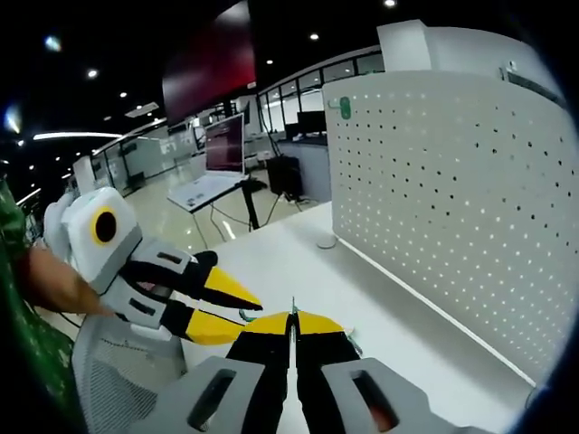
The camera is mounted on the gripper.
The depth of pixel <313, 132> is 2.666 metres.
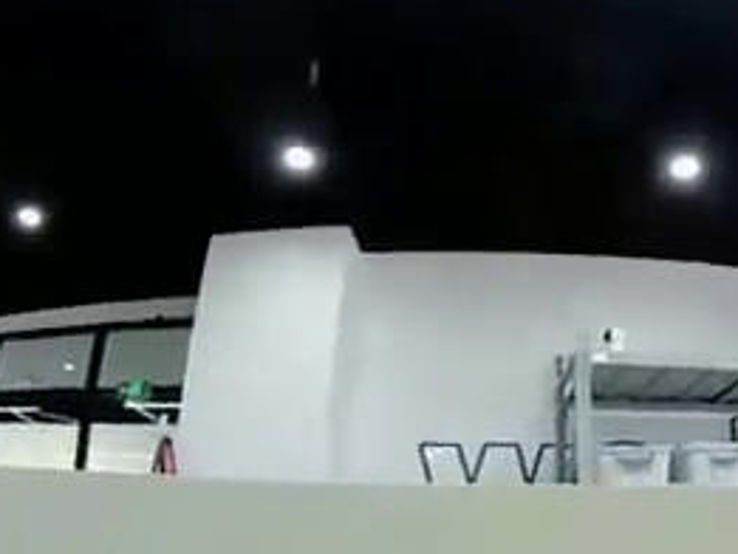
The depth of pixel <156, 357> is 3.546 metres.
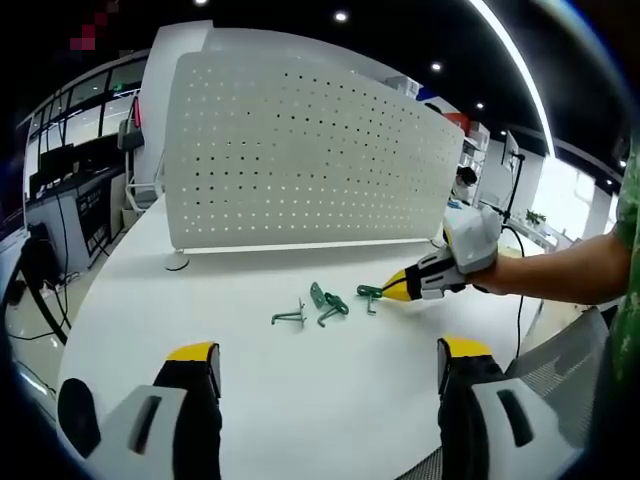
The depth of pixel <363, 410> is 0.165 metres.
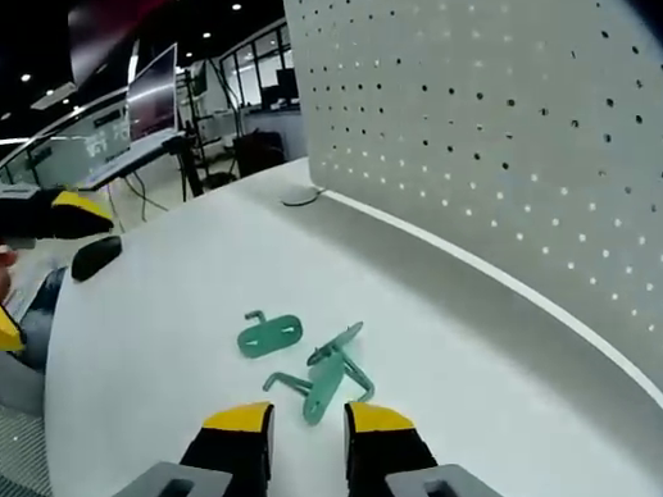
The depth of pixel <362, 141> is 0.283 metres.
